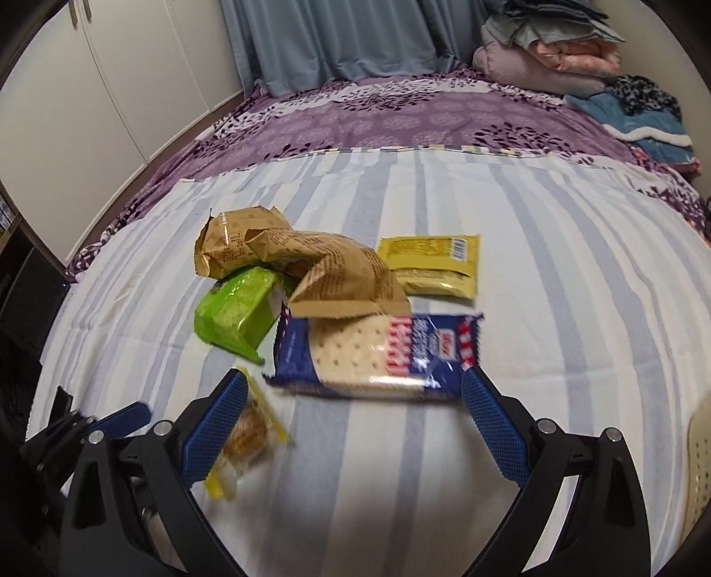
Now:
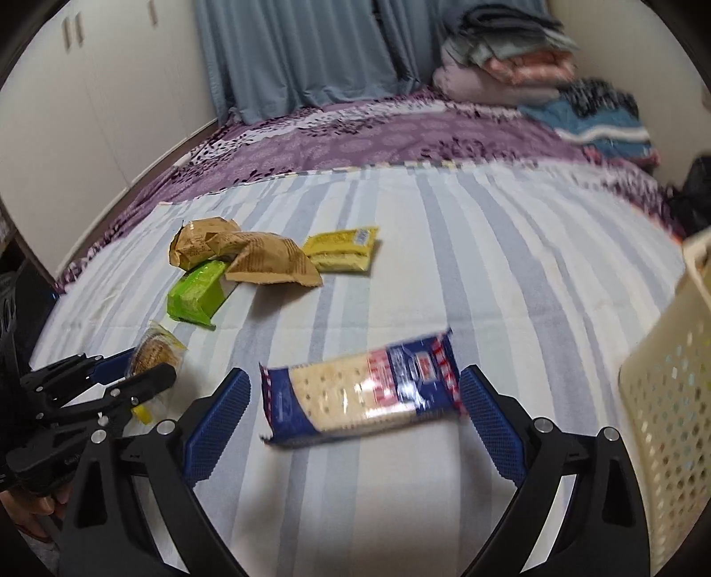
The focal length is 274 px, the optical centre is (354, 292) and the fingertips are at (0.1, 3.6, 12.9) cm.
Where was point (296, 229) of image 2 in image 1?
[363, 224]
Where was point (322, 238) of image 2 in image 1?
[404, 244]
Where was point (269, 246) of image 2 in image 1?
[350, 261]
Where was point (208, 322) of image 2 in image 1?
[254, 354]
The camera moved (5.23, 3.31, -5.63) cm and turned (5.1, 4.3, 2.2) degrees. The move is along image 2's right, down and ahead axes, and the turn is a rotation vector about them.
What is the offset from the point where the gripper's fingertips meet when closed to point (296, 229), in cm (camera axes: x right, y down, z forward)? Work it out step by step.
Match in image 1: (363, 224)
Lens distortion: small
Without the rotation = (363, 224) rotated by (-5.1, -4.3, -2.2) degrees = (340, 249)
Disparity in x = 340 - 296 = 44 px
Pixels from centre = 340 - 354 = -14 px
Depth = (focal length * move right - pixels from centre * move ahead) / disparity = (274 * 5.23 - (-14) * (-5.63)) / 44 = (1433.02 - 78.82) / 44 = 1354.2 / 44 = 30.8 cm
Right of the camera: about -6.7 cm
Down from the camera: about -7.3 cm
From the fingertips = (right, down, depth) - fingertips = (-6.7, -7.3, 30.8) - (0.1, 3.6, 12.9) = (-6.8, -10.9, 17.9) cm
Between the fingers? no
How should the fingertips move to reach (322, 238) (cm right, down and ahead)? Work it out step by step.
Match in image 1: (404, 244)
Lens distortion: small
Without the rotation = (404, 244) rotated by (-5.1, -4.3, -2.2) degrees = (381, 268)
Disparity in x = 381 - 322 = 59 px
Pixels from centre = 381 - 354 = 27 px
Depth = (focal length * move right - pixels from centre * move ahead) / disparity = (274 * 5.23 - 27 * (-5.63)) / 59 = (1433.02 - (-152.01)) / 59 = 1585.03 / 59 = 26.9 cm
Right of the camera = (x - centre x) * depth / focal length = (322 - 354) * 26.9 / 274 = -3.1 cm
Down from the camera = (y - centre y) * depth / focal length = (238 - 292) * 26.9 / 274 = -5.3 cm
From the fingertips = (right, down, depth) - fingertips = (-3.1, -5.3, 26.9) - (0.1, 3.6, 12.9) = (-3.2, -8.9, 14.0) cm
Between the fingers? no
